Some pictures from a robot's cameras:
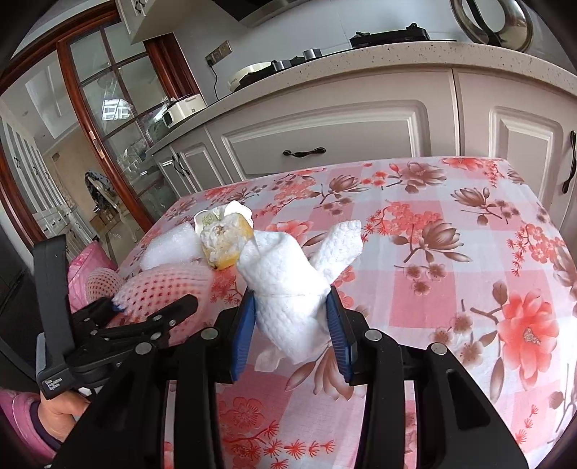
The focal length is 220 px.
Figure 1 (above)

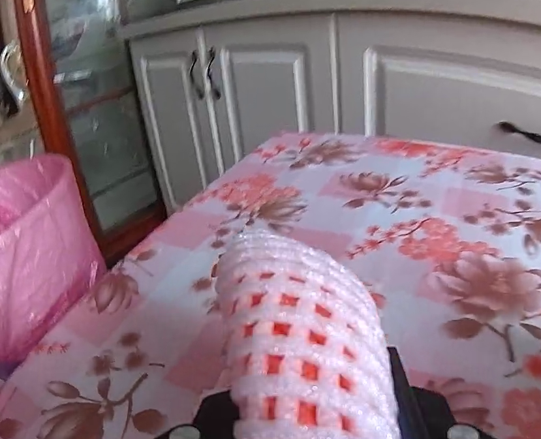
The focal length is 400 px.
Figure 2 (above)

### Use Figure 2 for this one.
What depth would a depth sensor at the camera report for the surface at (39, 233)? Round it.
10 in.

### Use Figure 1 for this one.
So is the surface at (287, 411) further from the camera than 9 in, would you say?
No.

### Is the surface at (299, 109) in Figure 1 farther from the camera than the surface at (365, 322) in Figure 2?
Yes.

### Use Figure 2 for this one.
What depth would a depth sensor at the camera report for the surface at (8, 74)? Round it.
106 in.

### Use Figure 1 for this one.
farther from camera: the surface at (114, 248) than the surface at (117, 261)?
Yes.

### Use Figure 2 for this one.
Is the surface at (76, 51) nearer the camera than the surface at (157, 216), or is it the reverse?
The surface at (76, 51).

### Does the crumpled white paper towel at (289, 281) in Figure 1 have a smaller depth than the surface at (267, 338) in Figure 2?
No.

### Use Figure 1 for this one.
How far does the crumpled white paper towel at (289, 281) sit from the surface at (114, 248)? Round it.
140 in.

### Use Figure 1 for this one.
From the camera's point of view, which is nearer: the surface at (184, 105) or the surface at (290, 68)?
The surface at (290, 68).

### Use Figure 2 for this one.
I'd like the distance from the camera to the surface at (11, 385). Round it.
8 in.

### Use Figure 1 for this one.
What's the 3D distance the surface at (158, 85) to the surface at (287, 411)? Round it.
76 in.

